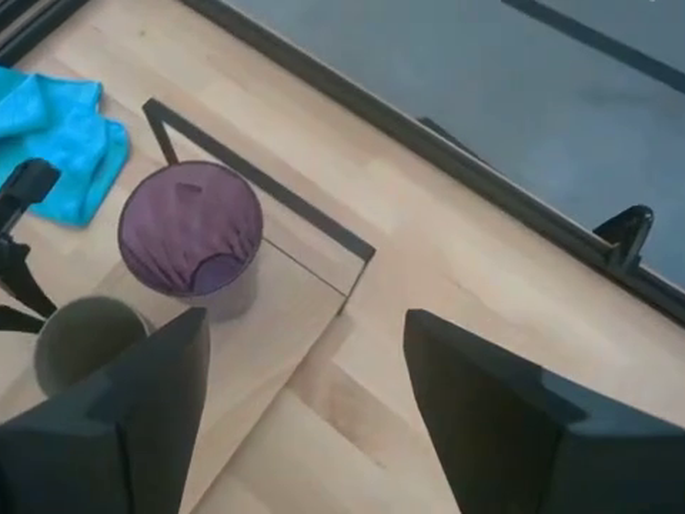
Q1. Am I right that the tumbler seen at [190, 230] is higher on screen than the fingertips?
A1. yes

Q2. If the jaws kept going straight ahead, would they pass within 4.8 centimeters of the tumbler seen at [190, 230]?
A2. no

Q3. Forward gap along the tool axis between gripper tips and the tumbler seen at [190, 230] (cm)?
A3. ~27.1 centimeters

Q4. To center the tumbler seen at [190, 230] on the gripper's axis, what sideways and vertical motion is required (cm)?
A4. left 8.0 centimeters; down 5.8 centimeters

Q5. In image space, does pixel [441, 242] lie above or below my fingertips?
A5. above

